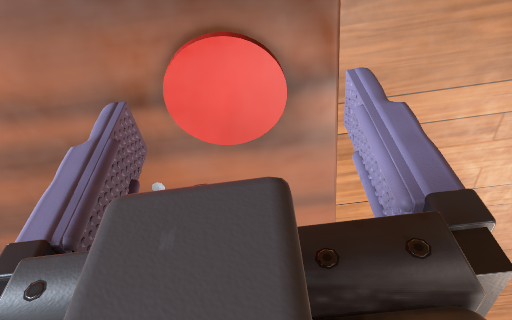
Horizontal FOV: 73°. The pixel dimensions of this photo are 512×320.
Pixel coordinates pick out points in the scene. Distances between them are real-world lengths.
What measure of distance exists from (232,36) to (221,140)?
57 mm

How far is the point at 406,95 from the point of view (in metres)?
1.144

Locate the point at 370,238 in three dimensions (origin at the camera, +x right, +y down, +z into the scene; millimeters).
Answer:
(23, 16, 70)

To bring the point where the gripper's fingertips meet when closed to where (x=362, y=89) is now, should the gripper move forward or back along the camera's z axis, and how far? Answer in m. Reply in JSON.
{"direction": "back", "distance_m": 0.026}

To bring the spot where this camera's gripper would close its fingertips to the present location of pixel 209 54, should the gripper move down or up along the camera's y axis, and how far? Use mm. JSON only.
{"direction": "up", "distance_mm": 25}

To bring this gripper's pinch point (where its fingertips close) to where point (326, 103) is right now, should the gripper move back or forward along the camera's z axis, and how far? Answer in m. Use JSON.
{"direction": "forward", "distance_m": 0.022}

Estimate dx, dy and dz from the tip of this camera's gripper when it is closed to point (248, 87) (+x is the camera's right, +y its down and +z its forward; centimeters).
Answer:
(0.4, -1.3, 0.8)

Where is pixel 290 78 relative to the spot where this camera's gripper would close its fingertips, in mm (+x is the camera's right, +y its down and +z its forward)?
(24, -18, 12)

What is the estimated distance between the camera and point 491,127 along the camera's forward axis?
4.092ft

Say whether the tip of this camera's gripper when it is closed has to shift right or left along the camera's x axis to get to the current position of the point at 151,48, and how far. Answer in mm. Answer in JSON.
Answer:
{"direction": "left", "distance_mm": 40}

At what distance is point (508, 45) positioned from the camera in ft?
3.418

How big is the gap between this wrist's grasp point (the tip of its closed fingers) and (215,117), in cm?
2.3

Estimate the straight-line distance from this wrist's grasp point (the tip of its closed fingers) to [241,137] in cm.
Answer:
3.0

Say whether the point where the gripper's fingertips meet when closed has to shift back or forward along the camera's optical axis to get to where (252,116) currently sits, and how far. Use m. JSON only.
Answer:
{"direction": "forward", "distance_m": 0.019}

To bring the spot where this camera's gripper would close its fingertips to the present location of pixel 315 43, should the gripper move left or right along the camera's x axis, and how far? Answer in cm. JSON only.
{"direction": "right", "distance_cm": 3.5}

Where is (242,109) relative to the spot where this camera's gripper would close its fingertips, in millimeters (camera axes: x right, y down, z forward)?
(1, -4, 16)

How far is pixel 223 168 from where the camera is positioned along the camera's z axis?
0.206 m

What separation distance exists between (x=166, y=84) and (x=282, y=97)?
0.184ft

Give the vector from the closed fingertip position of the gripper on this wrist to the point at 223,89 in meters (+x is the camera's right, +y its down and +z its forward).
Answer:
(-0.008, -0.012, 0.008)

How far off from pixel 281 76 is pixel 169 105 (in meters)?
0.057
